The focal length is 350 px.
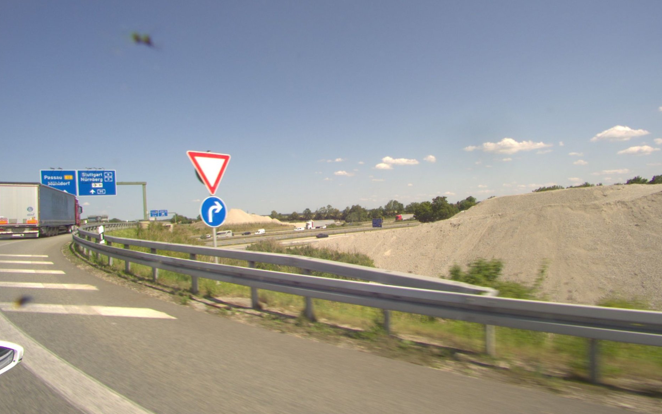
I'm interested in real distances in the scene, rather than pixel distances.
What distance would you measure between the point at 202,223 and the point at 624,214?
31.0 m

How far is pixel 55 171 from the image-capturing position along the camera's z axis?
178ft

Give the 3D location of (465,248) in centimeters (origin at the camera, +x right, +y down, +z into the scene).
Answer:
(1287, 380, 3322)

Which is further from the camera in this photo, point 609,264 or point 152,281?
point 609,264

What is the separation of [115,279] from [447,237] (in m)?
33.0

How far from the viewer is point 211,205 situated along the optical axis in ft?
28.2

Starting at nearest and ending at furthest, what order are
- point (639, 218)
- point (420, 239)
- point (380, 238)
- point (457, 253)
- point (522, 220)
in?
point (639, 218)
point (522, 220)
point (457, 253)
point (420, 239)
point (380, 238)

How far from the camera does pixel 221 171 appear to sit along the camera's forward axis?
887 cm

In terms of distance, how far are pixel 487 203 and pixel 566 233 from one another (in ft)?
64.3

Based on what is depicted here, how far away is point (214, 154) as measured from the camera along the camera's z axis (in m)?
8.75

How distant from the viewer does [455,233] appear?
3642 cm

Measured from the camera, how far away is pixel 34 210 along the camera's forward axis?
2483cm

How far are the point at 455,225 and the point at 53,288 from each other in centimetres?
3620

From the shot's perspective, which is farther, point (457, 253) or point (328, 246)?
point (328, 246)

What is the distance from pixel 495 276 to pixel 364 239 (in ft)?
145

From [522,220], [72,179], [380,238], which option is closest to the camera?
[522,220]

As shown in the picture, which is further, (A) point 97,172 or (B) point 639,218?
(A) point 97,172

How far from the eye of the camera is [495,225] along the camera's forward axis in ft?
108

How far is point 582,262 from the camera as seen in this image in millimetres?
24052

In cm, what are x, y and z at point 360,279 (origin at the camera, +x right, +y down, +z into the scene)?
(328, 770, 3829)

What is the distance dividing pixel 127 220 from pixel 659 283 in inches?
2376

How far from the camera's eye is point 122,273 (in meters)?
9.71

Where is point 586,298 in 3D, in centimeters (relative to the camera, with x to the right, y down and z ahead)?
(1617, 556, 2188)
